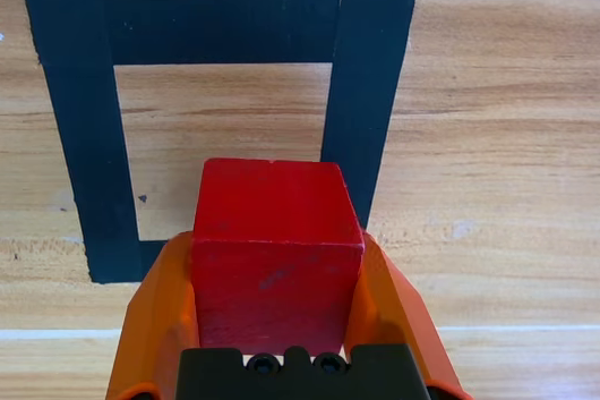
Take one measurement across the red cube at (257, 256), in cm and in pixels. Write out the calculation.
Real span ≈ 4.0 cm
Edge pixels: (191, 254), (360, 261)
Span in the image = √((360 − 191)² + (261 − 254)²) = 169 px
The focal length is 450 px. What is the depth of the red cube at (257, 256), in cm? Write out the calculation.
Depth = focal length × real span ÷ span in the image = 450 × 4.0 ÷ 169 = 10.7 cm
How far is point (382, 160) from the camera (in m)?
0.144
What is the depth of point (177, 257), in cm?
12.0
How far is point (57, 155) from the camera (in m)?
0.141
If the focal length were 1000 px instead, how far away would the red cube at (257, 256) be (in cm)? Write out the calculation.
Depth = focal length × real span ÷ span in the image = 1000 × 4.0 ÷ 169 = 23.7 cm
